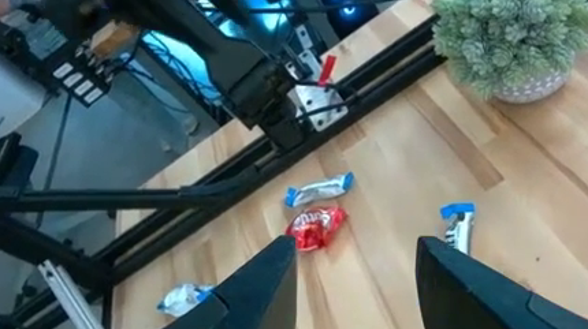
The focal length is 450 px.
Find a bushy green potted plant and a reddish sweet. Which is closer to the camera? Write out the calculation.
Bushy green potted plant: at (517, 17), depth ≈ 39.5 cm
Reddish sweet: at (315, 224), depth ≈ 51.0 cm
Comparison: 39.5 < 51.0
Closer: bushy green potted plant
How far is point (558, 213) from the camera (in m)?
0.399
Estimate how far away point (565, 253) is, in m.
0.378
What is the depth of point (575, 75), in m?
0.469
